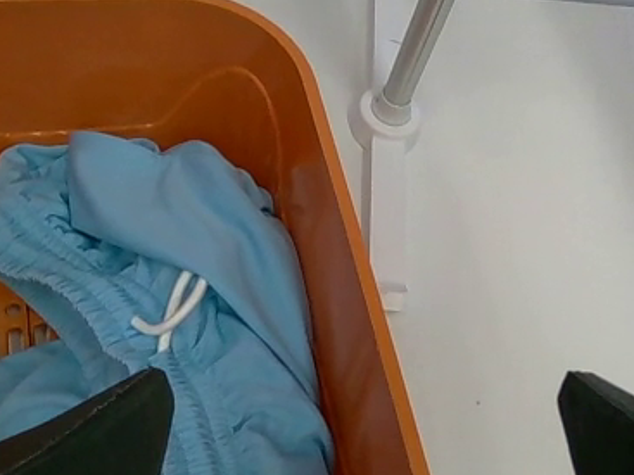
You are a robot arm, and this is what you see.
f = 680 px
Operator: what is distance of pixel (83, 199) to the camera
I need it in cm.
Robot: 44 cm.
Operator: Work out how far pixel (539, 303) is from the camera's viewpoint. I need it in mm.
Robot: 536 mm.
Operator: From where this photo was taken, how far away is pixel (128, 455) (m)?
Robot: 0.12 m.
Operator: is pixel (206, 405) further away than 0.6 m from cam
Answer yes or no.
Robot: No.
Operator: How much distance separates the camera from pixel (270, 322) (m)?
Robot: 0.40 m.
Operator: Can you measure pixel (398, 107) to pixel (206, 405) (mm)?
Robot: 310 mm.
